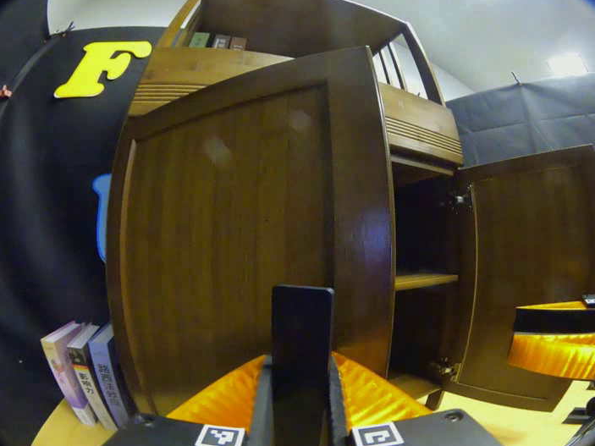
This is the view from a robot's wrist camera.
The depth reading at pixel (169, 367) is 7.6 inches.
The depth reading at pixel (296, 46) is 27.7 inches.
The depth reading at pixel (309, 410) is 4.0 inches.
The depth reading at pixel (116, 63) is 23.2 inches.
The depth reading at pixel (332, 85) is 6.1 inches.
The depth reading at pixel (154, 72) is 10.8 inches.
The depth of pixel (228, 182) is 7.1 inches.
